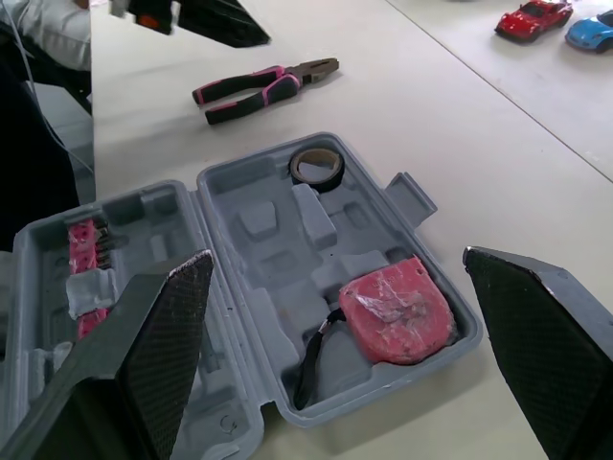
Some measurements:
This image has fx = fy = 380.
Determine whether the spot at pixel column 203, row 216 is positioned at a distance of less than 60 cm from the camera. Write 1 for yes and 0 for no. 1
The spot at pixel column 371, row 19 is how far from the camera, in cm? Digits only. 47.2
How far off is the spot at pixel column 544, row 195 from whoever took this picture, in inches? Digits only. 10.9
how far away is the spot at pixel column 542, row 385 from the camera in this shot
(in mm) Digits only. 71
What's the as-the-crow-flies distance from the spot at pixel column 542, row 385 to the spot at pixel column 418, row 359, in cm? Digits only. 13.1
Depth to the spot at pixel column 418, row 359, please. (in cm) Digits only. 19.5
